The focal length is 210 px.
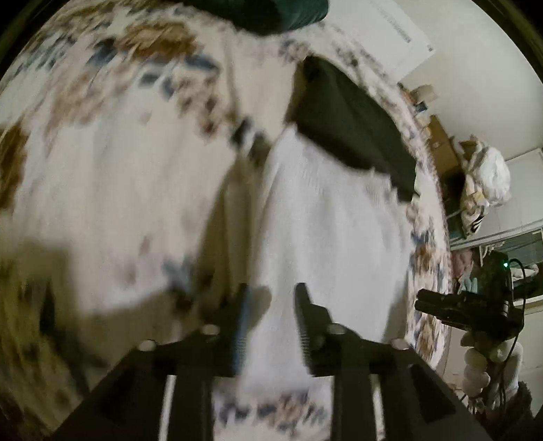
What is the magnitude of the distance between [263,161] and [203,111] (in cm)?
9.0

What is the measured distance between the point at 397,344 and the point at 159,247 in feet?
0.541

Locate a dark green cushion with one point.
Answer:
(269,10)

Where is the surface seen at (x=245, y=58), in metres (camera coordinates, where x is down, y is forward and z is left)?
(-0.267, 0.273, 0.042)

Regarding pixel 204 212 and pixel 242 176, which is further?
pixel 242 176

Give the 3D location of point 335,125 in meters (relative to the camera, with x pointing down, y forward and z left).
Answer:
(-0.144, 0.288, -0.095)

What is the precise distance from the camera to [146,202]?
0.505 feet

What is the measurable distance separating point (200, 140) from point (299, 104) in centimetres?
17.5

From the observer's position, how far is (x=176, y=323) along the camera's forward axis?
0.464 feet

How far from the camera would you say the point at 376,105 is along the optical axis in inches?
15.71

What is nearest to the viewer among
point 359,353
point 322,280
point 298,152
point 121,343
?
point 359,353

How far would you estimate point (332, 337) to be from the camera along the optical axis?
0.070 metres

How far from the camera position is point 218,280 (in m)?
0.171

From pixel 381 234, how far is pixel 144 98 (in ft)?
1.187

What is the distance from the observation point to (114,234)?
0.434 ft

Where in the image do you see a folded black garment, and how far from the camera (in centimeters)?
[352,129], 31.5 centimeters

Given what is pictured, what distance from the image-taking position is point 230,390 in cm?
14.0

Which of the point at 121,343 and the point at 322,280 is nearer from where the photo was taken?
the point at 121,343

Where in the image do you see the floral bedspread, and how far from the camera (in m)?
(105, 178), 0.137 m

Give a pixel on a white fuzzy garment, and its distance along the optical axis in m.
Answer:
[332,219], 0.240 m

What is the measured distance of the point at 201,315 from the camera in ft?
0.506
